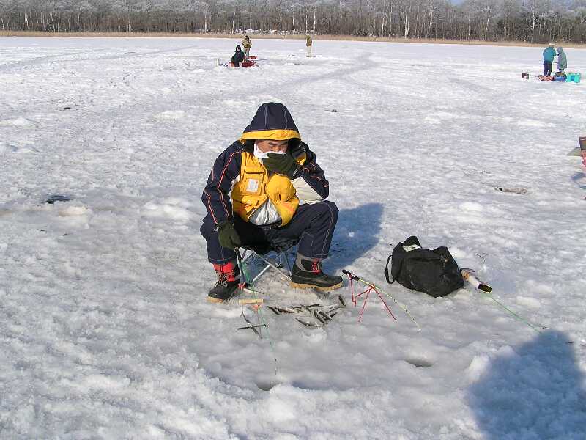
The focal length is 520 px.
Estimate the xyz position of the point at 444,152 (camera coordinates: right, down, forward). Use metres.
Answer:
(2.22, -0.99, 7.57)

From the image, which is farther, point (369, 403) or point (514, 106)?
point (514, 106)

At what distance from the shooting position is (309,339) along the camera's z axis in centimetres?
278

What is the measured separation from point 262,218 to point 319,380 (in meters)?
1.17

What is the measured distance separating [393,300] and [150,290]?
1.53 m

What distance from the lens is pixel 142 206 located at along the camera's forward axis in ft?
15.4

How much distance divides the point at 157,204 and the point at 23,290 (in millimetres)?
1764

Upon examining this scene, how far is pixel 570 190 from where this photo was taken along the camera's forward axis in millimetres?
5812

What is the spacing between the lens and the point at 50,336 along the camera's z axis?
2.63 metres

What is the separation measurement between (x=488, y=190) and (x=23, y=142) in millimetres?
5946

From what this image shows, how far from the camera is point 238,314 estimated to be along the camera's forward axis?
9.89 feet

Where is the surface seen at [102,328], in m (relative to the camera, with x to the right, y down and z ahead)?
(-1.02, 0.58, 2.77)

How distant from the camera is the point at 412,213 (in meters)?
4.91

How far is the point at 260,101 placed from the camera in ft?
39.2

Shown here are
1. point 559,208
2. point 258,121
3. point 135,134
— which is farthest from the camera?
point 135,134

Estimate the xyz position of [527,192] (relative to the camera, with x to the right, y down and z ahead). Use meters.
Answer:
(2.59, -0.30, 5.70)

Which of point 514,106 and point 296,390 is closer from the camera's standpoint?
point 296,390

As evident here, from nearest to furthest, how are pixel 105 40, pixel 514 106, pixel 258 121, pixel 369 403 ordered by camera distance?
pixel 369 403 → pixel 258 121 → pixel 514 106 → pixel 105 40

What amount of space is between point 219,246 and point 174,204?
1766 mm

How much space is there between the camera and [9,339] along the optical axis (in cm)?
258

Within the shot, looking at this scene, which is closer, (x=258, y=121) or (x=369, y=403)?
(x=369, y=403)

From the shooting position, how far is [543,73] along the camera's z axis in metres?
21.3

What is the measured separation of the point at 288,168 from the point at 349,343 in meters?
1.06
